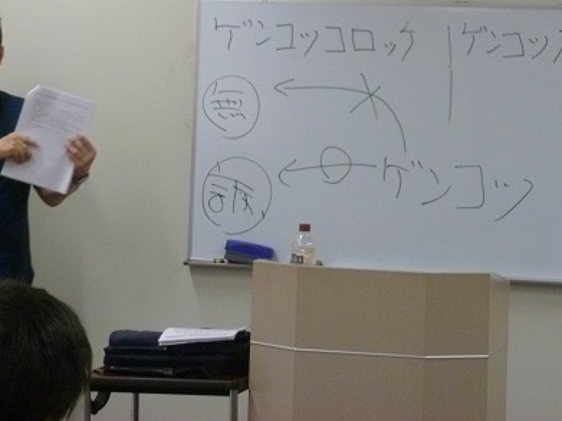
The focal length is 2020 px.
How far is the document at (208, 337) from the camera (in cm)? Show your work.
Opposite edges: (159, 336), (246, 336)
Actual size ≈ 24.3 cm
Apparent size = 246 - 159 = 87 px
Depth = focal length · actual size / apparent size = 2020 · 24.3 / 87 = 564.2 cm
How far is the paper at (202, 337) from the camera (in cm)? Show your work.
Opposite edges: (158, 338), (248, 331)
Actual size ≈ 25.3 cm
Apparent size = √((248 - 158)² + (338 - 331)²) = 90 px
Depth = focal length · actual size / apparent size = 2020 · 25.3 / 90 = 567.8 cm
